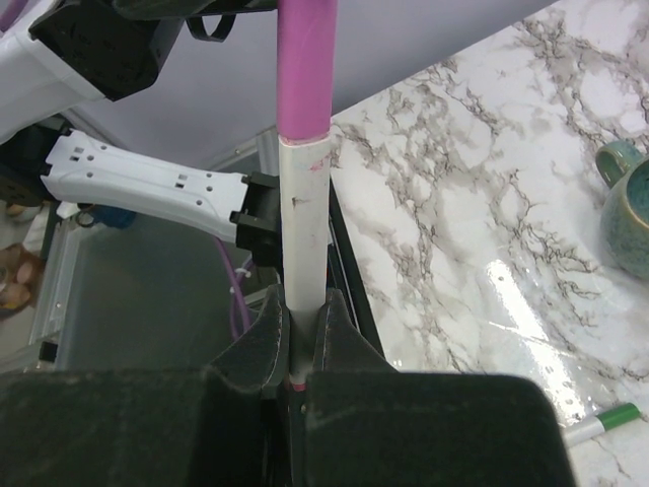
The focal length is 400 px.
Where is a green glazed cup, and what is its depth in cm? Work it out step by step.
Location: (623, 166)
Edges: (622, 140), (622, 267)
Size in the image = 267 − 140 = 127 px
Real size ≈ 11.7 cm
Depth = focal length × real size ÷ size in the image = 400 × 11.7 ÷ 127 = 36.9 cm
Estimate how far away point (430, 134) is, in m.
0.552
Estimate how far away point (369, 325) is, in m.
0.458
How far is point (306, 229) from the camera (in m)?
0.101
